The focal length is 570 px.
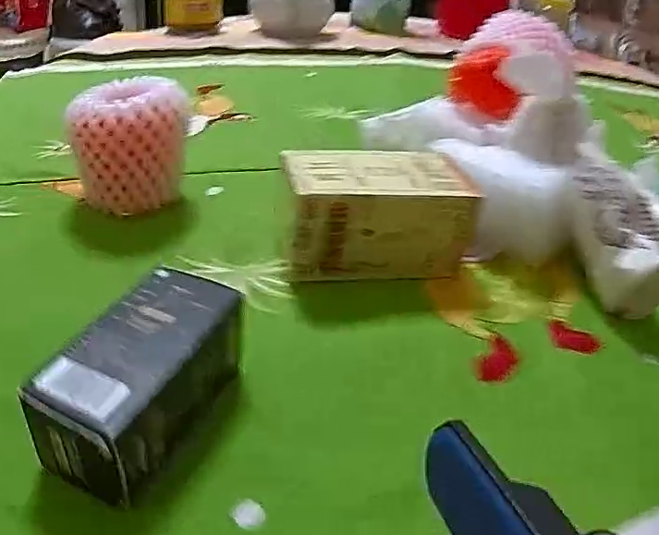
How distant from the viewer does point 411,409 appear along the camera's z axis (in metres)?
0.224

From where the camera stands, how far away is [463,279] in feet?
1.004

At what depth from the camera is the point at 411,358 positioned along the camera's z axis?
0.249m

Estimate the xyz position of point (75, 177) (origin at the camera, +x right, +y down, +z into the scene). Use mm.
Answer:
(-173, -63, 362)

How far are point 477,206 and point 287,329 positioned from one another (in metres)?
0.116

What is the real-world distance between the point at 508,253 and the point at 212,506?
0.223m

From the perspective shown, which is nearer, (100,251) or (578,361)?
(578,361)

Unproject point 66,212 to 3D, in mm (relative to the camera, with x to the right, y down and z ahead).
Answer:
(-160, -34, 322)

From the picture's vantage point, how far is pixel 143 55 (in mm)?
668

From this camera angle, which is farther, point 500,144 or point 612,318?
point 500,144

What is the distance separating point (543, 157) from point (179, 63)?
48.0cm

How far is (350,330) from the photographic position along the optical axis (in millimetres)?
261

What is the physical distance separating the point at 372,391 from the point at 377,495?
51 millimetres

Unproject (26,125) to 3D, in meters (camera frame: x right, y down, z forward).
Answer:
(-0.264, -0.130, 0.443)

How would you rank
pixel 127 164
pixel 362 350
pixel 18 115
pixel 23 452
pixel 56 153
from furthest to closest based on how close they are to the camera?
pixel 18 115 > pixel 56 153 > pixel 127 164 > pixel 362 350 > pixel 23 452

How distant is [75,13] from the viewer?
2159mm

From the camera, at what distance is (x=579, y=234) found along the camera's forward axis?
296 mm

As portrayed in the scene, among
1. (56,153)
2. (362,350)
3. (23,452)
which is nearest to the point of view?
(23,452)

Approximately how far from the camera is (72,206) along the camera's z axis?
32.8 cm

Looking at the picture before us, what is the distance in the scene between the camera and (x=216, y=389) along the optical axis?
8.32 inches

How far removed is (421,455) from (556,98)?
21.7 cm

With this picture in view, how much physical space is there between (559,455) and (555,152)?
177 mm

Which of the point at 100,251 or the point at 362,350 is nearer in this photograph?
the point at 362,350
